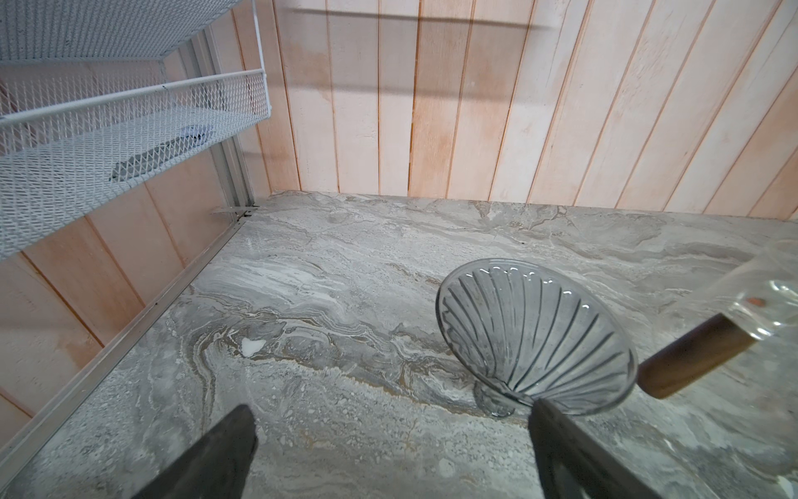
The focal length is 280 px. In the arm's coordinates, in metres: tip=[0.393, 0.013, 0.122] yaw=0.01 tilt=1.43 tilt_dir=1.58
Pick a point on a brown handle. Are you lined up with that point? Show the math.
Brown handle: at (716, 340)
Spot straight below the gripper: below the picture
Gap right in the picture ≈ 0.199 m
Gap up in the picture ≈ 0.061 m
Picture right, in the arm's axes = (cos(yaw), sin(yaw)) = (cos(0.01), sin(0.01)) = (1.000, 0.010)
Picture up, in the arm's axes = (-sin(yaw), cos(yaw)) = (-0.010, 1.000)
Move = gap right × picture right + gap up × picture up = 0.199 × (1.000, 0.010) + 0.061 × (-0.010, 1.000) = (0.198, 0.063) m
New position = tip + move = (0.393, 0.013) + (0.198, 0.063) = (0.591, 0.076) m
Length of the move = √(0.198² + 0.063²) = 0.208 m
Lined up (within 0.02 m)? 0.208 ≥ 0.02, so no
